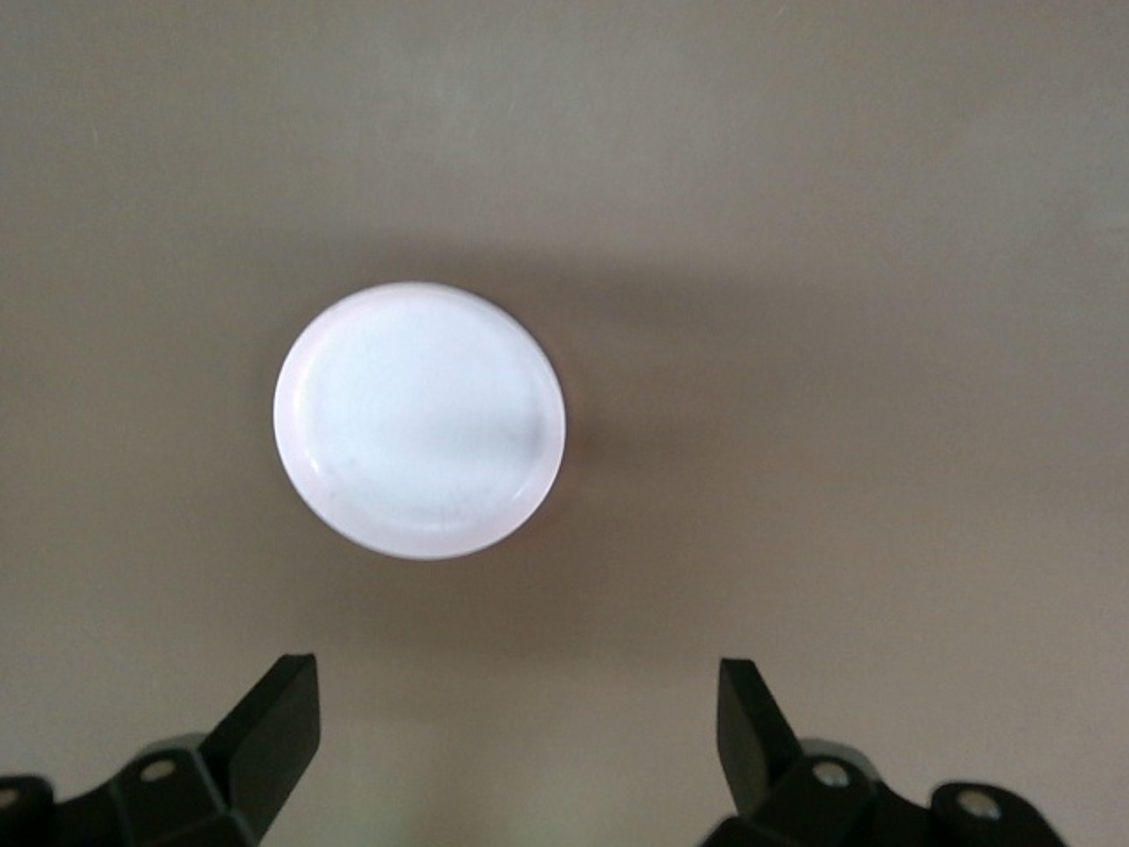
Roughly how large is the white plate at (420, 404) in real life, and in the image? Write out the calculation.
Actual size: about 18.4 cm
Edge pixels: (282, 374), (558, 466)
Size in pixels = sqrt((558 - 282)^2 + (466 - 374)^2) = 291 px
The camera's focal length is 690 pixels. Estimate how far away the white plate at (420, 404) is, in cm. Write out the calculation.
Distance from the camera = focal length * actual size / size in pixels = 690 * 18.4 / 291 = 43.6 cm
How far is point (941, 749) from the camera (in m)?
0.56
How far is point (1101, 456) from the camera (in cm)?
47.9
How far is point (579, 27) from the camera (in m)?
0.38
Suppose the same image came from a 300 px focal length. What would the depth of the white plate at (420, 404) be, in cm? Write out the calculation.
Distance from the camera = focal length * actual size / size in pixels = 300 * 18.4 / 291 = 19.0 cm
